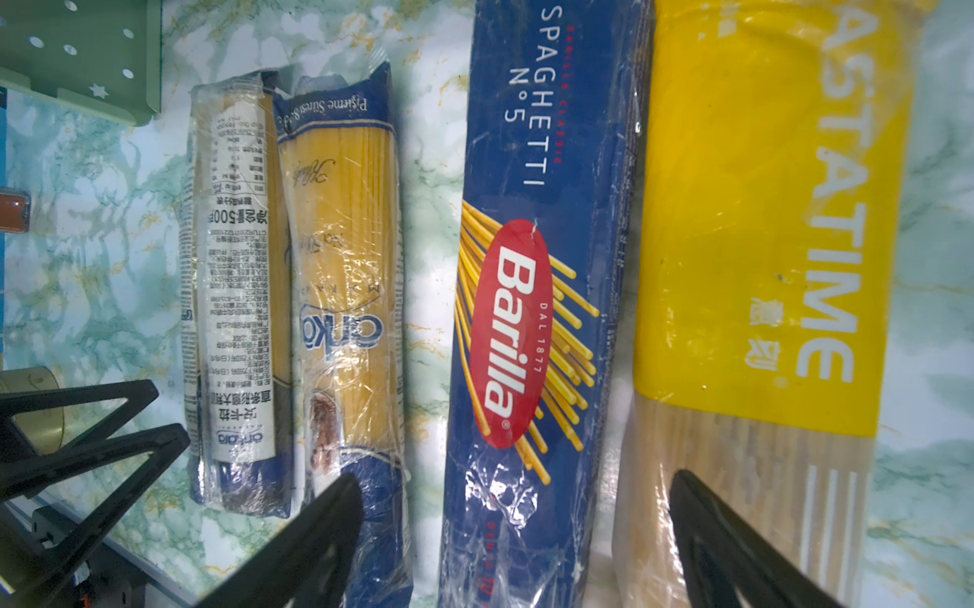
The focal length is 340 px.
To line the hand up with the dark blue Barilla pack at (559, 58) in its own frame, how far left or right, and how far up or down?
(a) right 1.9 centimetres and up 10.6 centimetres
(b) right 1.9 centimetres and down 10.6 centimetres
a
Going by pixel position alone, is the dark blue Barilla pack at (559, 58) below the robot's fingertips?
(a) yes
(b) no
b
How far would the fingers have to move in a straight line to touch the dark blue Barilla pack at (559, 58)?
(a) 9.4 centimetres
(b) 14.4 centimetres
b
